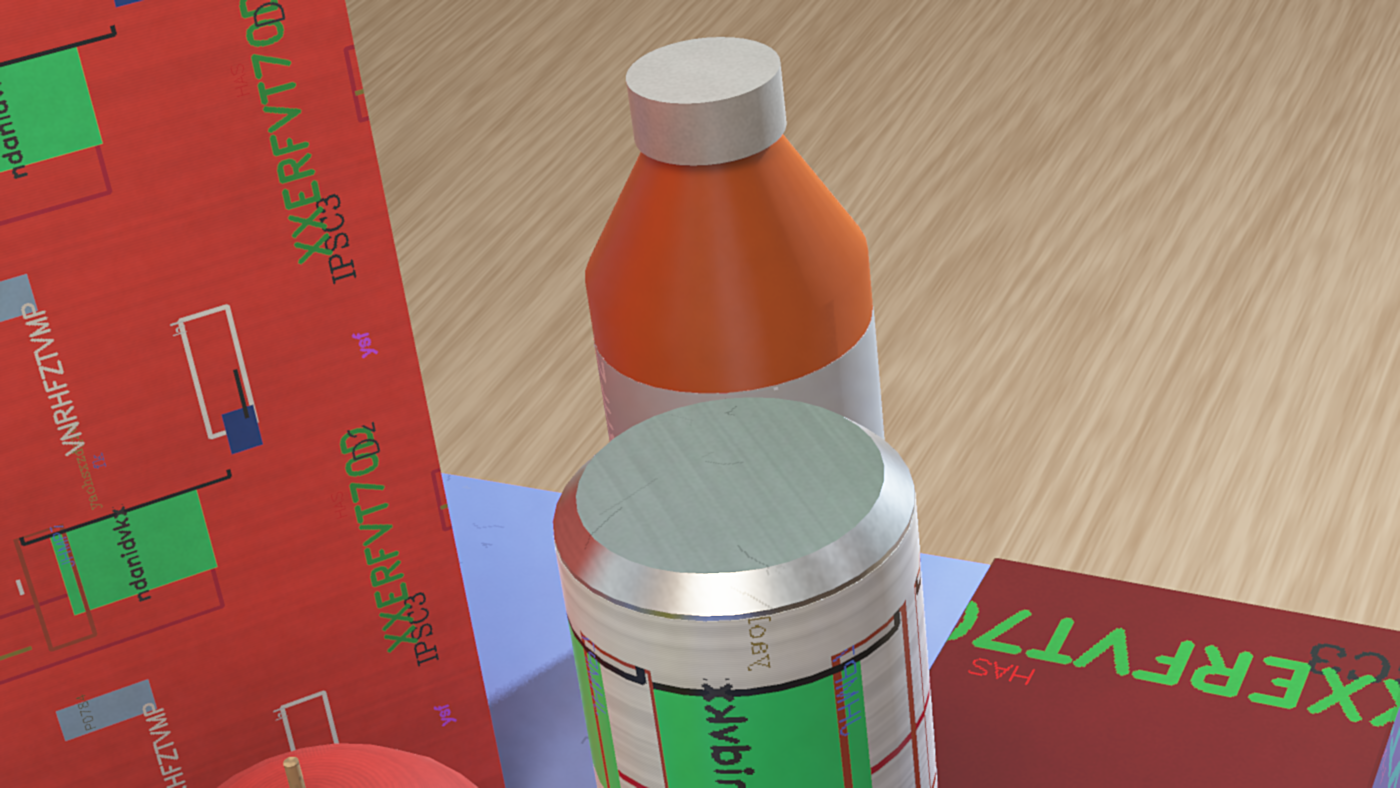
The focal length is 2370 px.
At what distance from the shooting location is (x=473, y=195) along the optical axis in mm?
2155

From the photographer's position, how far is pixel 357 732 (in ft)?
1.493

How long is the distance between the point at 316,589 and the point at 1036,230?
159.5cm

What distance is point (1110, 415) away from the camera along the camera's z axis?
1.735 meters

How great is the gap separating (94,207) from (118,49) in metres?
0.027

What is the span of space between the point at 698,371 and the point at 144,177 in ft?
0.396

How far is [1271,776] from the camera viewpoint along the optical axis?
428mm

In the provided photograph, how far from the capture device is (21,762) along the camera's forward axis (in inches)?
16.79

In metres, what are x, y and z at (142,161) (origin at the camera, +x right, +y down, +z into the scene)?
(-0.091, -0.038, 0.385)

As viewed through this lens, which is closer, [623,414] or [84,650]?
[84,650]

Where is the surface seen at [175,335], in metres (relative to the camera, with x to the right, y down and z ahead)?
(-0.089, -0.010, 0.401)

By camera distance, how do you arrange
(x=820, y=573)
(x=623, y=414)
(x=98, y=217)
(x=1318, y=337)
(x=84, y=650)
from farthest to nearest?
(x=1318, y=337), (x=623, y=414), (x=84, y=650), (x=98, y=217), (x=820, y=573)

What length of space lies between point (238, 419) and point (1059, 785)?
0.162 meters

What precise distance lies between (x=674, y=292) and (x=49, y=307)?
4.81 inches

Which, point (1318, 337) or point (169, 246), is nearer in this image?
point (169, 246)

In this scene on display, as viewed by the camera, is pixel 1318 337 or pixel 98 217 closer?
pixel 98 217

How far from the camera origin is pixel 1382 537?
62.01 inches

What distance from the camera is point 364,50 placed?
2.468 meters

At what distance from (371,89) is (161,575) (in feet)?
6.572

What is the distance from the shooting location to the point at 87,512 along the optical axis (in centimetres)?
40.9

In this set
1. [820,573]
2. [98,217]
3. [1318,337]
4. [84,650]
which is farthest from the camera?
[1318,337]

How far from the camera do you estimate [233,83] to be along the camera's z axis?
0.385m

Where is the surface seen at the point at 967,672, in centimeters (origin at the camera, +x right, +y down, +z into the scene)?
(5.2, 5.4, 46.3)
